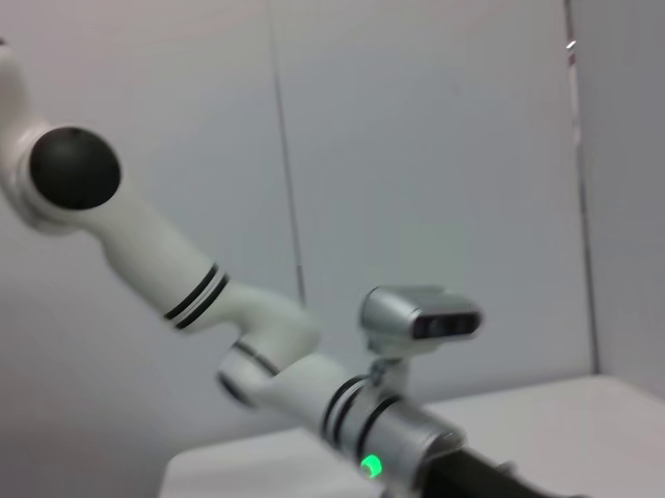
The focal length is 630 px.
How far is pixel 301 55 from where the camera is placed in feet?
2.702

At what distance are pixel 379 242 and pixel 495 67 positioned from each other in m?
0.289

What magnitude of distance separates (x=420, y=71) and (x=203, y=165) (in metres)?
0.318

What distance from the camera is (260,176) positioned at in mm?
828

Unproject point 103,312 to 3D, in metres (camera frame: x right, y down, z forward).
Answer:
(-0.300, 0.079, 0.804)

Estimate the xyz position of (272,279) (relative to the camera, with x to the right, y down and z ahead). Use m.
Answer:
(-0.090, 0.039, 0.843)

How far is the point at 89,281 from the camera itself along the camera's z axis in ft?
2.619

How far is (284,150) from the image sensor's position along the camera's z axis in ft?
2.725

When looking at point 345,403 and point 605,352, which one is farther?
point 605,352

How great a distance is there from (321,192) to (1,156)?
1.412ft

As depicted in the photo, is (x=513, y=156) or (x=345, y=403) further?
(x=513, y=156)

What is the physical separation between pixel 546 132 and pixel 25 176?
0.683 metres

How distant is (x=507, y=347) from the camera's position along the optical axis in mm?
917

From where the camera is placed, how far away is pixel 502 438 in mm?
749

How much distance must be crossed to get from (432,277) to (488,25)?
0.355m

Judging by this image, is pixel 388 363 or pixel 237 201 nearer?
pixel 388 363

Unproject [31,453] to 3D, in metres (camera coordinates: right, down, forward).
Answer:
(-0.388, 0.257, 0.801)

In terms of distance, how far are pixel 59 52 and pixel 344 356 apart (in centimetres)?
53.0

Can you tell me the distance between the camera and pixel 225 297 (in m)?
0.535

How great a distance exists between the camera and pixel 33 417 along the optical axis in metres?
0.798

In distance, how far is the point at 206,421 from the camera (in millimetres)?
840
